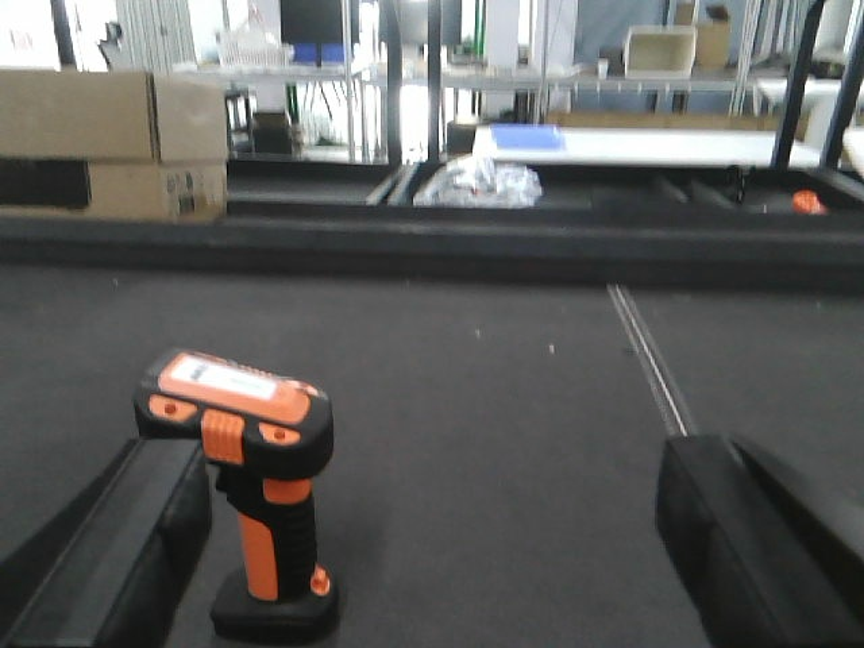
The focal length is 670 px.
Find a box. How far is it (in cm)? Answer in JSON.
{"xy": [58, 115], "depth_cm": 95.8}
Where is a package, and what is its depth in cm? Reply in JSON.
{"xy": [469, 181], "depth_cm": 159.2}
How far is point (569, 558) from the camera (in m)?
0.487
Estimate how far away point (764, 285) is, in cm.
93.5
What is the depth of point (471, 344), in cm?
79.1
